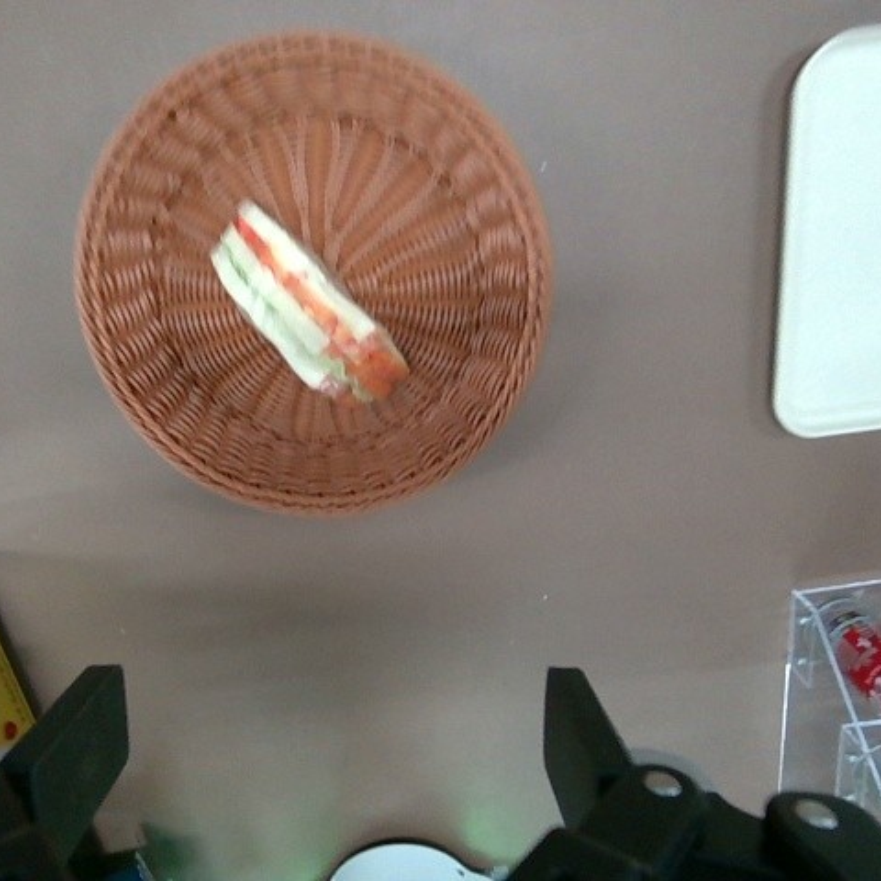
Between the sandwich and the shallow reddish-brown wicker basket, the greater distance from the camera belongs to the shallow reddish-brown wicker basket.
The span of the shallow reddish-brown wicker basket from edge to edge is 29.1 cm.
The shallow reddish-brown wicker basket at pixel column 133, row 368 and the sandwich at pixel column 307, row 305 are 14.2 cm apart.
